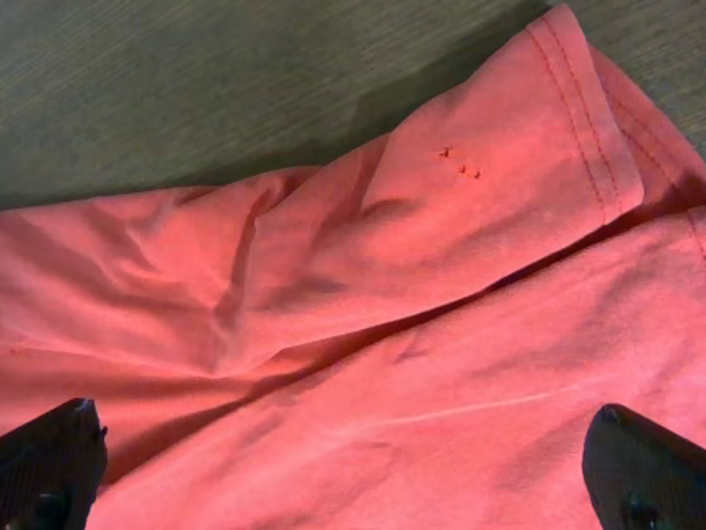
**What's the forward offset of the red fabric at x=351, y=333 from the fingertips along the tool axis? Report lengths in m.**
0.117

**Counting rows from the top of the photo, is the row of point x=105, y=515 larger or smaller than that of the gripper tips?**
larger

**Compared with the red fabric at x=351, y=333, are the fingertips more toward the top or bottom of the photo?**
bottom

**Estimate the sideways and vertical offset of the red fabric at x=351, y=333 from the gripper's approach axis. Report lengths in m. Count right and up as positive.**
(0.002, -0.061)

